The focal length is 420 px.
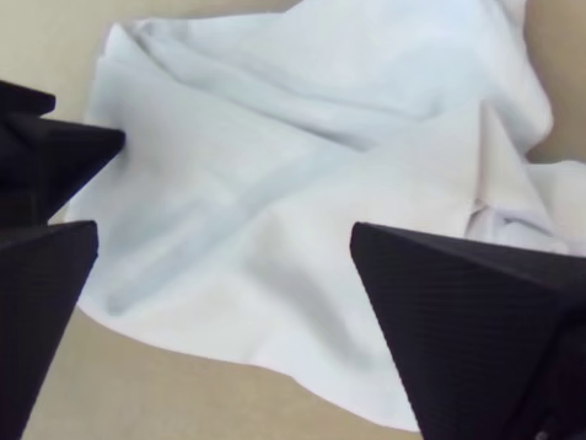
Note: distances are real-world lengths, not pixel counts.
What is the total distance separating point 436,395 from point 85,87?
0.992 ft

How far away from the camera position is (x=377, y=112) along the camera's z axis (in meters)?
0.20

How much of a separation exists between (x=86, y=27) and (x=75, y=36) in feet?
0.04

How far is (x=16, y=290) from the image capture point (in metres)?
0.07

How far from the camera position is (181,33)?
239mm

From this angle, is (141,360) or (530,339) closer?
(530,339)

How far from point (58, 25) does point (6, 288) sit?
1.042 feet

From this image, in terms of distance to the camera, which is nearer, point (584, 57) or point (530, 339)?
point (530, 339)

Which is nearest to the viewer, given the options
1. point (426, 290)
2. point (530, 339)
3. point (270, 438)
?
point (530, 339)

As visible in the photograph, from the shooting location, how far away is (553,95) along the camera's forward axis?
0.670ft

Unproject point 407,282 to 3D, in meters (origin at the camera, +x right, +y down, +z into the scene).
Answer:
(0.025, 0.014, 0.088)

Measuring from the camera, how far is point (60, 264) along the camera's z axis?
0.08 meters

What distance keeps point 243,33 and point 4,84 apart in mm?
151

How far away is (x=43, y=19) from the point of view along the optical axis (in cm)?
28.9

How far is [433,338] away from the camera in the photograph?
3.12 inches

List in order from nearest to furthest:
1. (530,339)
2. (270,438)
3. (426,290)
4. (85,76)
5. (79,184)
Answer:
(530,339) < (426,290) < (79,184) < (270,438) < (85,76)

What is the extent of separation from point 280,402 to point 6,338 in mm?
212

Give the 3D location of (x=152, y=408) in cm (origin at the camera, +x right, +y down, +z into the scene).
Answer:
(-9.2, 14.0, 27.0)

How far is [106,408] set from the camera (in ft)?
0.92

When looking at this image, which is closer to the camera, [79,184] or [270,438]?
[79,184]

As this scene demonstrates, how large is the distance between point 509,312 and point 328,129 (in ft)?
0.50

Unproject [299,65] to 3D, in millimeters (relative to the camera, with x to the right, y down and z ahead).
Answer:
(4, -76, 200)

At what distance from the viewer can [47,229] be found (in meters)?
0.08
